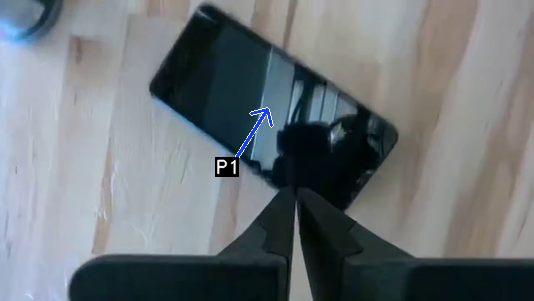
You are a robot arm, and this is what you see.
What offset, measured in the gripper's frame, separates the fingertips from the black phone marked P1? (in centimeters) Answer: 1.1 centimetres to the left; 2.1 centimetres up; 7.9 centimetres forward
